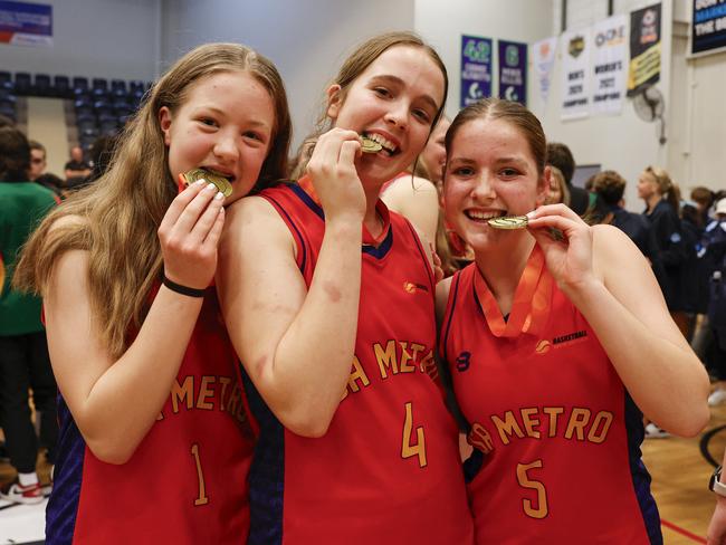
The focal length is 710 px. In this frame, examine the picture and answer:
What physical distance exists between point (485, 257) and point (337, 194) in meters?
0.52

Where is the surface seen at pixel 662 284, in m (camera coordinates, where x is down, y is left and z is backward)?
(0.09, -2.40, -5.66)

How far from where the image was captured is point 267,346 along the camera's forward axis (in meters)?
1.19

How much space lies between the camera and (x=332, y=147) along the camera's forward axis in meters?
1.26

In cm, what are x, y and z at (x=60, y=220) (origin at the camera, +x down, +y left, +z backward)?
(-10, 60, -140)

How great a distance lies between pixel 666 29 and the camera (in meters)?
9.59

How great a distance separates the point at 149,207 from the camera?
4.64ft

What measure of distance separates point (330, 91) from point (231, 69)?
32cm

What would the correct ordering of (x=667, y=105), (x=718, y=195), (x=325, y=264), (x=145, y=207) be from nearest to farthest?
(x=325, y=264)
(x=145, y=207)
(x=718, y=195)
(x=667, y=105)

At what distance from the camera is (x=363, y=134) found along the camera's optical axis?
4.94ft

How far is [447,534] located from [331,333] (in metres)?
0.51

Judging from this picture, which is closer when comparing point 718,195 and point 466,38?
point 718,195

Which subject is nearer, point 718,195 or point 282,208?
point 282,208

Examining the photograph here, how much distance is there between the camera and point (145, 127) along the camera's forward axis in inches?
58.4

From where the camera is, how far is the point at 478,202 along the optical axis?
1.56m

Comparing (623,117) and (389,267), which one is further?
(623,117)

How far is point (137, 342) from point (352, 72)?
77 centimetres

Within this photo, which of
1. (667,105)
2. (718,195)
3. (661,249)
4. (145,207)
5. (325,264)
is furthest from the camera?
(667,105)

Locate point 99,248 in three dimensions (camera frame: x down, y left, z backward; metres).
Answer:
(-0.05, 0.50, -1.35)

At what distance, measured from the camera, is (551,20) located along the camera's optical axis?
11.5 metres

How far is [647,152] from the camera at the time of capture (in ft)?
33.0

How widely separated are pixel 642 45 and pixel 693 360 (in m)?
9.76

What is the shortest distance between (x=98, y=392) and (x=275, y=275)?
369mm
